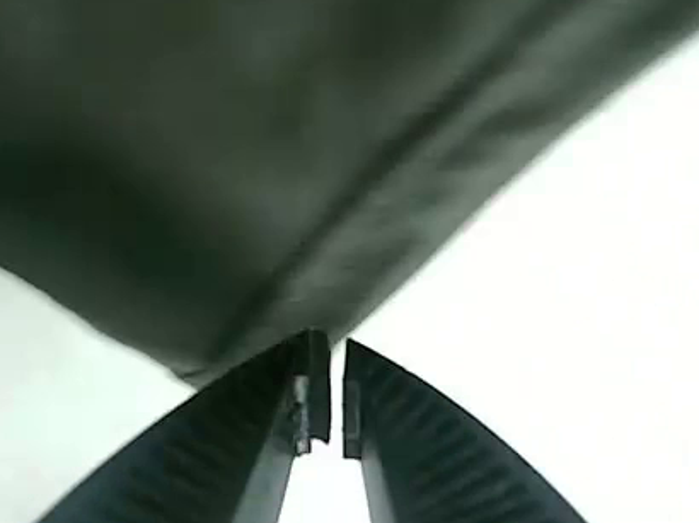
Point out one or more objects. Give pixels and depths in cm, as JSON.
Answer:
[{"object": "black shirt", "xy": [200, 60], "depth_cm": 14.9}]

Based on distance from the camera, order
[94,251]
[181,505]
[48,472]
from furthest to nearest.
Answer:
[48,472]
[94,251]
[181,505]

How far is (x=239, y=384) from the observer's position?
0.391 ft

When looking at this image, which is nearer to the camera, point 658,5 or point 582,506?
point 658,5

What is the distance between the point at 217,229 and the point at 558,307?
78mm

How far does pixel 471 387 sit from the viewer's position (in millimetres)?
185

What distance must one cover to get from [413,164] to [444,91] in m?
0.02

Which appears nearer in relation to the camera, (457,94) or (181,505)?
(181,505)

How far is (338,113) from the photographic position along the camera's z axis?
15.2cm

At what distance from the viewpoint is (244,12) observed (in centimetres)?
14.4

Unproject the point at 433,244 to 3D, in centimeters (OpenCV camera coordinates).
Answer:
(1.8, -0.4, 16.6)

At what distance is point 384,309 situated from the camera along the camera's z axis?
0.17 metres

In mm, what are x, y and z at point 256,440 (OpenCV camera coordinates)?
(-13, 24, 106)

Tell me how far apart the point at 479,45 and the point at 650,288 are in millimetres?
67

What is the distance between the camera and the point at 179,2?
0.471ft

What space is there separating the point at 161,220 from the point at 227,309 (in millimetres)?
26

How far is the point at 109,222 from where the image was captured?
0.557 ft

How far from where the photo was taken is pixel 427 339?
17.9cm
